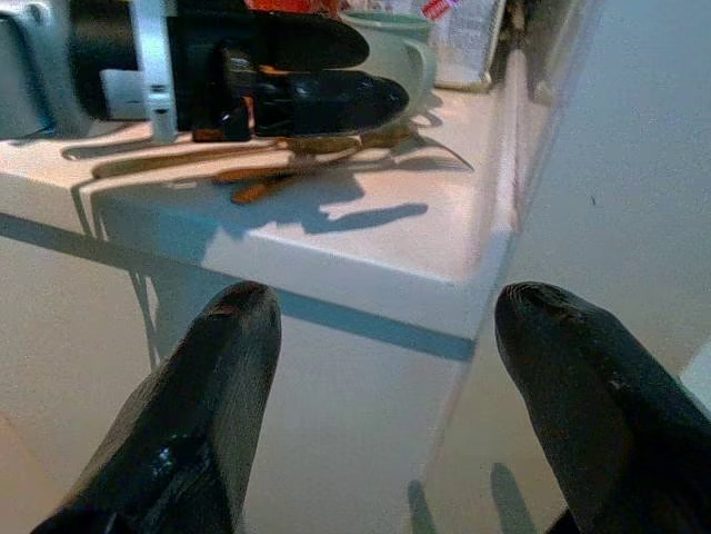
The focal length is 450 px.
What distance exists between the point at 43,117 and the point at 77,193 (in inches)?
4.16

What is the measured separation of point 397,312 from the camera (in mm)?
244

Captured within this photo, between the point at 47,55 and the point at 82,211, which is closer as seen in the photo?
the point at 47,55

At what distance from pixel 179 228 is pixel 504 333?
0.701 feet

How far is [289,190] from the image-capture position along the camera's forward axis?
28.8 centimetres

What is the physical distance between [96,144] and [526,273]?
11.85 inches

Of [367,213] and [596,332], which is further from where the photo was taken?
[367,213]

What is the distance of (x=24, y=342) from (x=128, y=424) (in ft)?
1.576

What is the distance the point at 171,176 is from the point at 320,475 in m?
0.283

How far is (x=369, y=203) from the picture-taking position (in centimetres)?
28.2

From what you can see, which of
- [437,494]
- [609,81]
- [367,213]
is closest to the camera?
[609,81]

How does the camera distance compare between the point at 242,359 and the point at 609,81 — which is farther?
the point at 609,81

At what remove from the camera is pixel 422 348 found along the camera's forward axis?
269mm

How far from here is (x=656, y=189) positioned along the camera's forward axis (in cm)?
17.1

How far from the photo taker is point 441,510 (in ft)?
1.179

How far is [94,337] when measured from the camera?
0.387m

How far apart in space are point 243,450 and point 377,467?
1.048 feet

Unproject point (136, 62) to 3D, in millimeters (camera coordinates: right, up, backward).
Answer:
(-86, 79, -176)

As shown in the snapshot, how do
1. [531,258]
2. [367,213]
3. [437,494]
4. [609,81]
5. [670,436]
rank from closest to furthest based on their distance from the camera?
[670,436], [609,81], [531,258], [367,213], [437,494]

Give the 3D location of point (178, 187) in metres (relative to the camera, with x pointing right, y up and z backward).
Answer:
(-0.111, 0.047, -0.281)

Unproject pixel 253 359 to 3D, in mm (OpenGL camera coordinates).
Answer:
(-18, -17, -81)

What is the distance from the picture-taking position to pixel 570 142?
0.172m

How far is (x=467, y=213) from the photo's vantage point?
278mm
